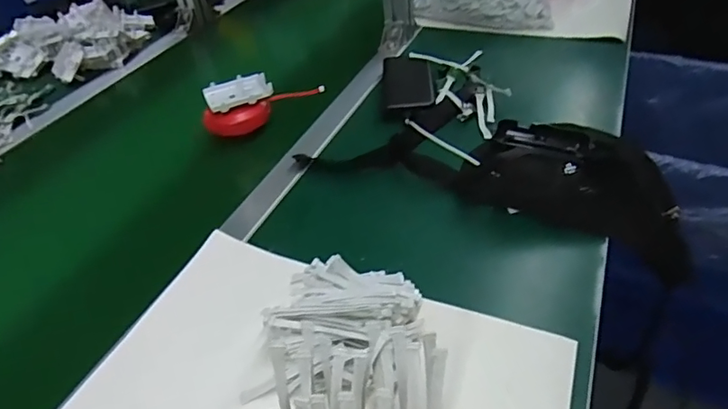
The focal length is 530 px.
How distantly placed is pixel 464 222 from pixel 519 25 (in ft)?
1.766

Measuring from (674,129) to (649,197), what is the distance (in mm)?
871

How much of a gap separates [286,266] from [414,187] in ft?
0.636

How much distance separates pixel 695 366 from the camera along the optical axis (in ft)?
3.475

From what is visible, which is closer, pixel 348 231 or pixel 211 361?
pixel 211 361

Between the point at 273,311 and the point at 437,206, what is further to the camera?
the point at 437,206

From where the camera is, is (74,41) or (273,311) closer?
(273,311)

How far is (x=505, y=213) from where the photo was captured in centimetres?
59.1

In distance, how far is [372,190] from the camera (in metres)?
0.650

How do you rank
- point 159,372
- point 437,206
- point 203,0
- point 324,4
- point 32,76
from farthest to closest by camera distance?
point 324,4, point 203,0, point 32,76, point 437,206, point 159,372

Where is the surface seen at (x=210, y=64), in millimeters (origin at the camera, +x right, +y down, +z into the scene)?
(-342, -312, 1183)

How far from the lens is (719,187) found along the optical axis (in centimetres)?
88.5

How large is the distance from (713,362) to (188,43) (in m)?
1.244

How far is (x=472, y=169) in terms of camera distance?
0.604 m

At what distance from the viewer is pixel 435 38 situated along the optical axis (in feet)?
3.347

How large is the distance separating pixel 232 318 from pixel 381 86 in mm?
434

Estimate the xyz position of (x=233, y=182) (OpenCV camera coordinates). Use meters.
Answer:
(-0.210, -0.036, 0.855)

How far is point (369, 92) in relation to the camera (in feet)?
2.554

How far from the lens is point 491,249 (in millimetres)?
603

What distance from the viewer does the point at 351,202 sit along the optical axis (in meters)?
0.652

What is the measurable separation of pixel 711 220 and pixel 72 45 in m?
1.160

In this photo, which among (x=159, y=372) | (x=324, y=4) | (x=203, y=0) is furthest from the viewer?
(x=324, y=4)

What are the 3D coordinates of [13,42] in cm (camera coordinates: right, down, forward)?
(-66.6, -30.7, 100.8)
